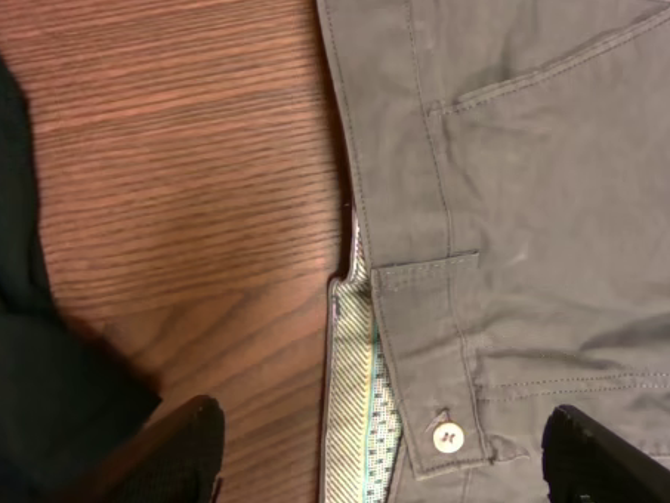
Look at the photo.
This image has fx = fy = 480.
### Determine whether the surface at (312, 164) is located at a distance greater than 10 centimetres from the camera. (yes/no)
yes

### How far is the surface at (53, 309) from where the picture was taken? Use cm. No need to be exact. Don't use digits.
twenty-three centimetres

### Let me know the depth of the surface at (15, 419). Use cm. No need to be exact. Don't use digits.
twenty-two centimetres

